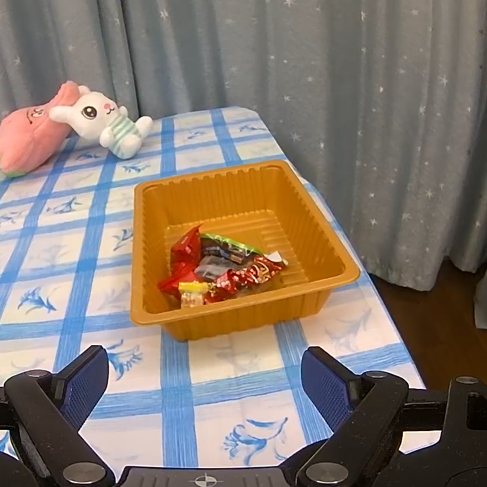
(1) If the photo were flipped vertically, which side would the white rabbit plush be on, left or right?
Solution: left
(2) After a quarter turn to the left, which edge would the white rabbit plush be closer to, the bottom or top?
Solution: bottom
(3) With the camera held level facing north, which way from centre lies the blue checked cloth at (19, 264), west or east?
Solution: west
